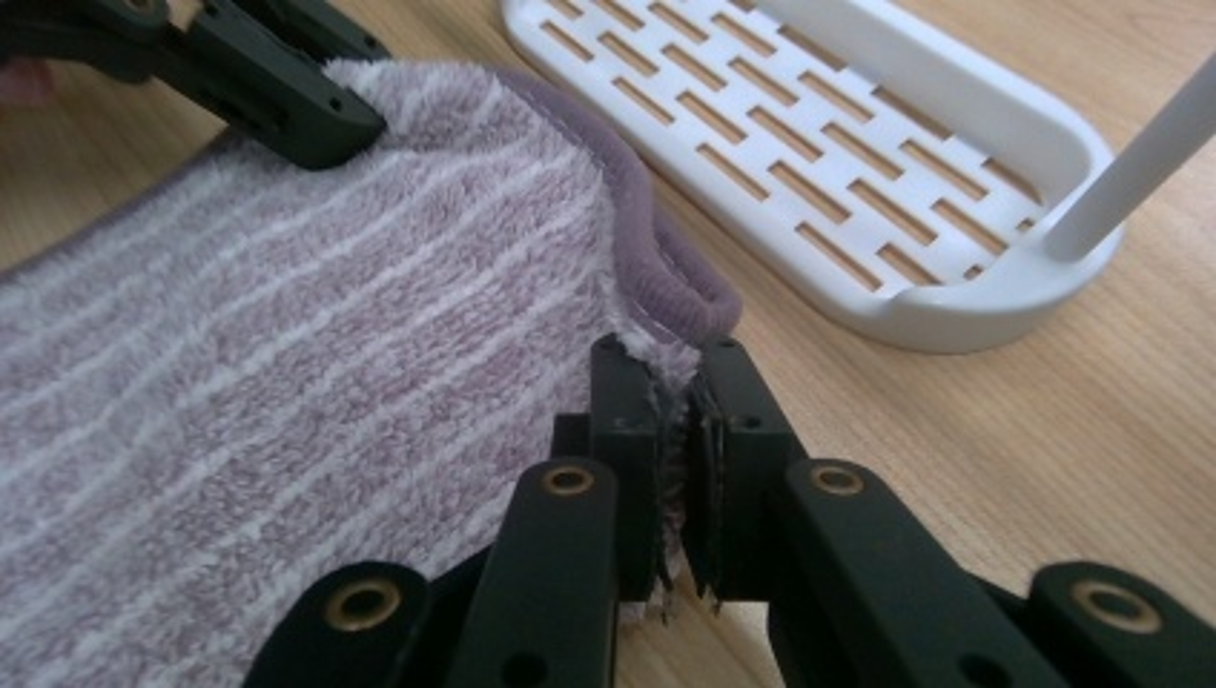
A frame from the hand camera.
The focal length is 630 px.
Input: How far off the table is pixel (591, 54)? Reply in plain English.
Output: Pixel (591, 54) is 0.0 centimetres above the table.
